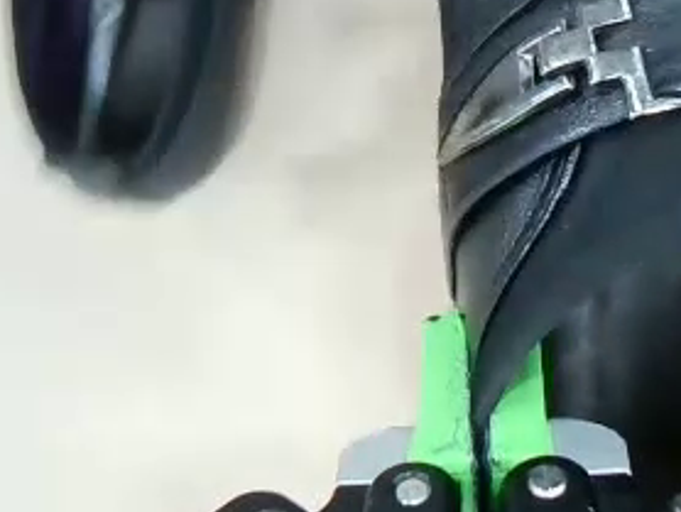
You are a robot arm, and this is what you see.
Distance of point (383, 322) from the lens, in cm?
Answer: 37.1 cm
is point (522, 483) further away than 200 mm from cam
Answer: no
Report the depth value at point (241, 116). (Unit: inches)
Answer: 13.9 in
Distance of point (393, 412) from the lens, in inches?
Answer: 15.0 in
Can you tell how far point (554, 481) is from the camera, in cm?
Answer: 10.4 cm
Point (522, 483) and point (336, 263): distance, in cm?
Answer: 26.3 cm
